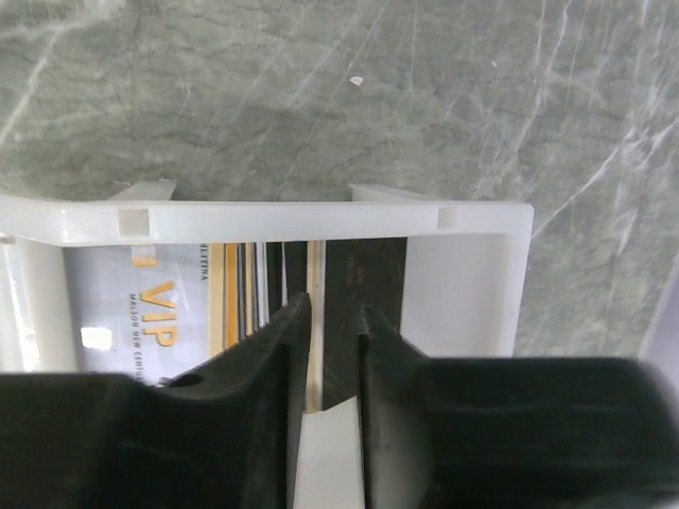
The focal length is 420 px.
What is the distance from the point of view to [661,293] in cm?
30.0

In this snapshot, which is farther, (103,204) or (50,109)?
(50,109)

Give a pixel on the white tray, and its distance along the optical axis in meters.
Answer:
(264, 221), 0.116 meters

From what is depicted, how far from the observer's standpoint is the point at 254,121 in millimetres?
179

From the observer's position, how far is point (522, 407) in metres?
0.032

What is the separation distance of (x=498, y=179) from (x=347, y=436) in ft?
0.545

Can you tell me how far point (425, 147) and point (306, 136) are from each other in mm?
62

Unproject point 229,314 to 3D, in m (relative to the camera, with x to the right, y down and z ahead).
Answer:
(-0.049, 0.026, 0.172)

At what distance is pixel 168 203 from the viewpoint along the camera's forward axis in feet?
0.341

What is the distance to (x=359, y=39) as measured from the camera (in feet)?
0.611

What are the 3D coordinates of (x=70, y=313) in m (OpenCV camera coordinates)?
(-0.108, 0.024, 0.161)

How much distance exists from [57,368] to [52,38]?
0.389 feet

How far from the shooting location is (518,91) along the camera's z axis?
220 mm

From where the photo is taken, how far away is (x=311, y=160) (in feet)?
0.629

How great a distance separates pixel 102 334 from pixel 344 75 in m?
0.149

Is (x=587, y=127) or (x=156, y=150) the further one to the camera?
(x=587, y=127)

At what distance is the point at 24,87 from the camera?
15.0 cm

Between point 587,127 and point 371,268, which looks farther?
point 587,127
